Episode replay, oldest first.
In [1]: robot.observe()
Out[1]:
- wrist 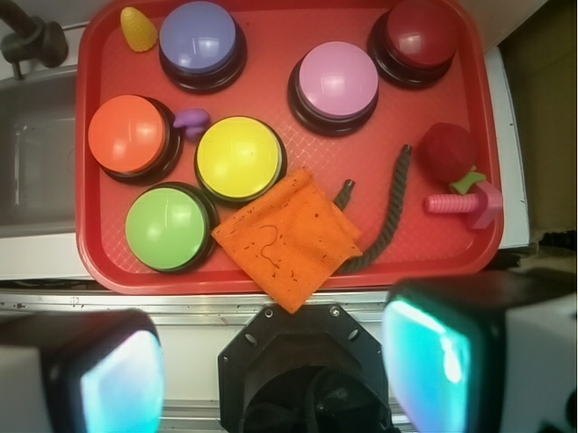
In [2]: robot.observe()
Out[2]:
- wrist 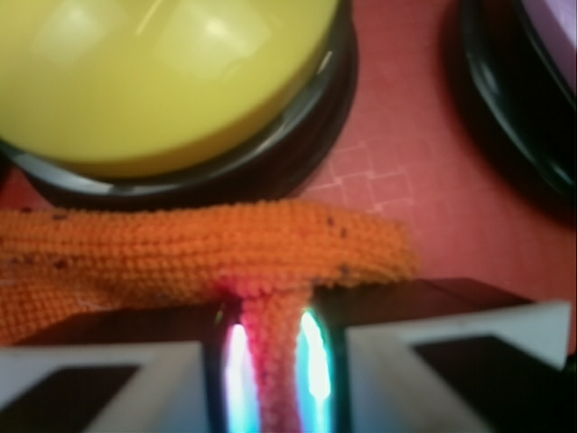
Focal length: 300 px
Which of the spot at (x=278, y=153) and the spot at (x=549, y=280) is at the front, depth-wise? spot at (x=278, y=153)
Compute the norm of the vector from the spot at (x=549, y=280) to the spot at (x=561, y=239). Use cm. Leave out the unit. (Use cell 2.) 1.2
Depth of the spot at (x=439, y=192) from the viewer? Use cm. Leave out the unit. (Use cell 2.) 7.2
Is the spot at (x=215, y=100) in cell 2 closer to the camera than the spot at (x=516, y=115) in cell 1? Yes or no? yes
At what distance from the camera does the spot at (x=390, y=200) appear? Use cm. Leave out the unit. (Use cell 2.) 7.0
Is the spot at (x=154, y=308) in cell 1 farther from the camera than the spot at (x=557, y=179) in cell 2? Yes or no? yes
